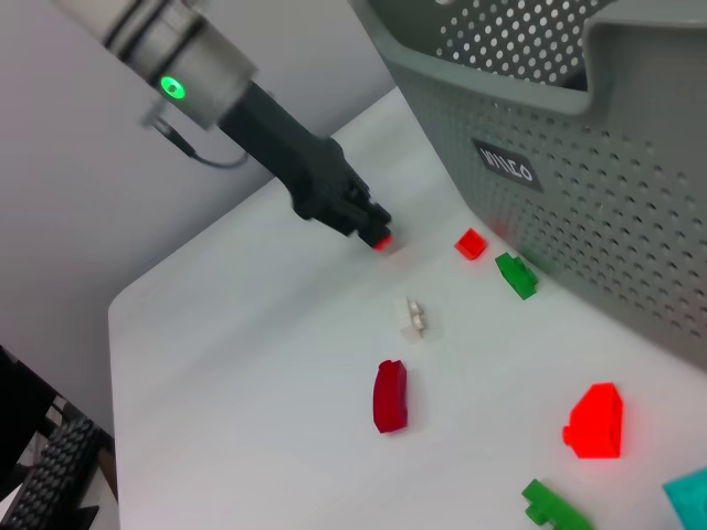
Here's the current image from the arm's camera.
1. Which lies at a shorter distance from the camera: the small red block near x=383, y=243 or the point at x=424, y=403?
The point at x=424, y=403 is in front.
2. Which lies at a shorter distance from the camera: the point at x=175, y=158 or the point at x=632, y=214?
The point at x=632, y=214 is in front.
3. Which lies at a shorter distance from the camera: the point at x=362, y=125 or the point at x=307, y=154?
The point at x=307, y=154 is in front.
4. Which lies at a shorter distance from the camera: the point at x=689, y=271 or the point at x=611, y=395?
The point at x=689, y=271 is in front.
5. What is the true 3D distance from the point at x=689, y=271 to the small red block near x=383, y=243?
Straight line: 28.5 centimetres.
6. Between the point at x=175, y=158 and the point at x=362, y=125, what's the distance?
I'd say 21.7 centimetres.
